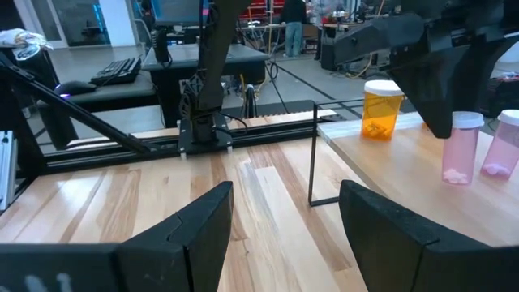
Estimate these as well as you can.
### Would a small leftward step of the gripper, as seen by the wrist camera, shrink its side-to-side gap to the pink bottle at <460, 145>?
no

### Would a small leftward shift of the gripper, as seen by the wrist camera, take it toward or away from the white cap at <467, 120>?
away from

